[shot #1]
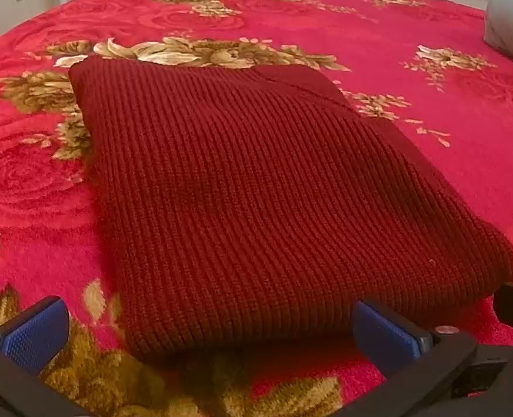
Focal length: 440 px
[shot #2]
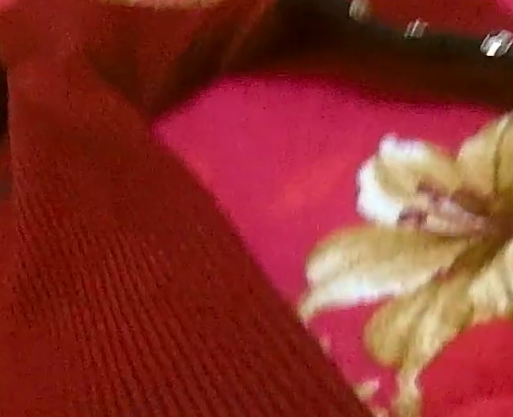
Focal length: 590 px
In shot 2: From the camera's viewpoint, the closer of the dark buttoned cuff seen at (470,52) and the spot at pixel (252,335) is the spot at pixel (252,335).
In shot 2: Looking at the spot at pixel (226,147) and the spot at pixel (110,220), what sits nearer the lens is the spot at pixel (110,220).
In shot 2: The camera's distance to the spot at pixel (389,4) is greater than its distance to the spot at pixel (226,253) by 70 mm.
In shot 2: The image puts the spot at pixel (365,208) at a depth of 240 mm.
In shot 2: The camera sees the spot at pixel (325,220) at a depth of 243 mm.
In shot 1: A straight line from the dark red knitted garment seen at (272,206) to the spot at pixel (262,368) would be 96 mm long.
